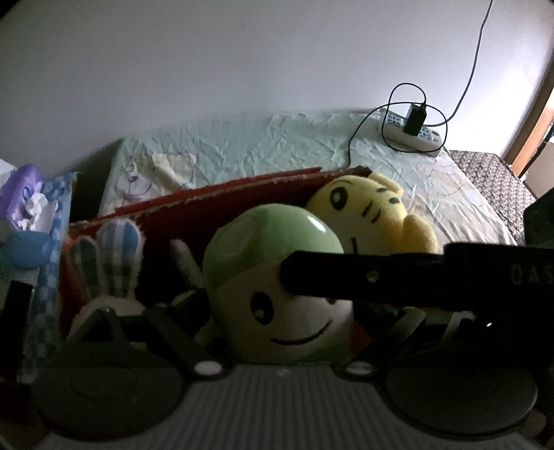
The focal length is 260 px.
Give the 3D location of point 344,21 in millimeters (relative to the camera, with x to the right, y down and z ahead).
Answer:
(130, -450, 413)

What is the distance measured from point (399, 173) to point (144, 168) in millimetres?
487

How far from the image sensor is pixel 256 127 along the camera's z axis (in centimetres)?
51.7

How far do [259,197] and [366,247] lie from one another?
0.099 m

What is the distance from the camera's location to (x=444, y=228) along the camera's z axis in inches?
15.42

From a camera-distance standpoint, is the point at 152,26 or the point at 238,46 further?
the point at 238,46

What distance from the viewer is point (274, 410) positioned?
4.6 cm

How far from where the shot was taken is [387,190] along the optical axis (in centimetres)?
19.7

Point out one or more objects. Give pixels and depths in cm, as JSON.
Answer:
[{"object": "mushroom plush", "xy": [273, 277], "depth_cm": 9.1}, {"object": "power strip", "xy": [398, 134], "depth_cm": 53.1}, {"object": "white rabbit plush", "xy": [110, 270], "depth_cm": 13.7}, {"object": "pale green bedsheet", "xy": [260, 145], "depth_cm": 47.6}, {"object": "box", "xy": [166, 221], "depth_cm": 19.9}]

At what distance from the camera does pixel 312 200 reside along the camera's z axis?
0.227 meters

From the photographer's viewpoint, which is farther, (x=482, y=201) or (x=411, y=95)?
(x=411, y=95)

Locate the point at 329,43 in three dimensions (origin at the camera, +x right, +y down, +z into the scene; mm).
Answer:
(99, -408, 454)

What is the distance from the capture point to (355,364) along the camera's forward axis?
0.064m

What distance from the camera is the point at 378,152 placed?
1.666ft

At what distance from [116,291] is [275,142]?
0.420m

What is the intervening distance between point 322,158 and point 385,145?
0.593ft

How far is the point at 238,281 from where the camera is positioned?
0.094m

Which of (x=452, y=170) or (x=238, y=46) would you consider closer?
(x=238, y=46)
